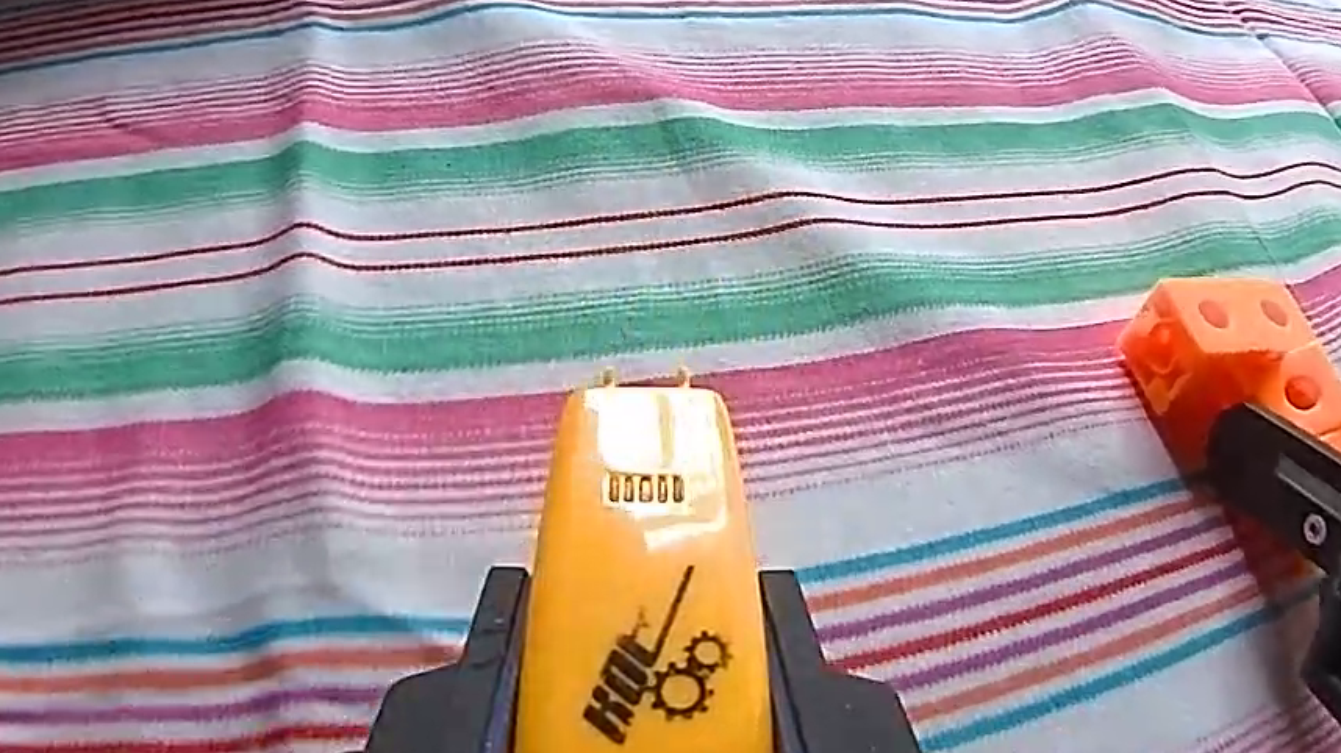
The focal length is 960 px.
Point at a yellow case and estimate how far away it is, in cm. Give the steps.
Pixel: (640, 710)
Opposite edges: (519, 683), (768, 683)
Apparent span = 768 − 519 = 249 px
True span ≈ 2.5 cm
Depth = focal length × true span ÷ apparent span = 960 × 2.5 ÷ 249 = 9.6 cm
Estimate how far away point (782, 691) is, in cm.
9.2
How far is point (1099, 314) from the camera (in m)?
0.189
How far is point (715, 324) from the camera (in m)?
0.173
